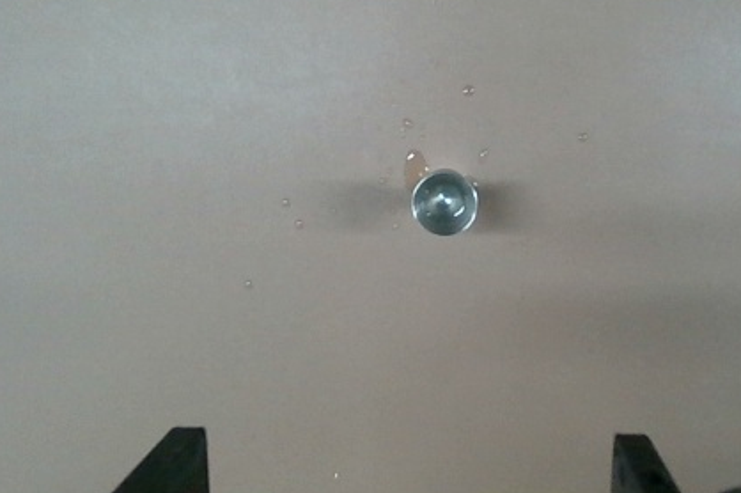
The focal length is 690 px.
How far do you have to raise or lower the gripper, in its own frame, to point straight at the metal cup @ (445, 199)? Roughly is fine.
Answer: Up by 4 cm.
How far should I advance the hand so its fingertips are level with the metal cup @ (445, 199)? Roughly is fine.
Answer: About 35 cm.
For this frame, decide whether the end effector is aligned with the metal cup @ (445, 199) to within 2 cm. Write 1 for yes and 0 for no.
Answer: 0
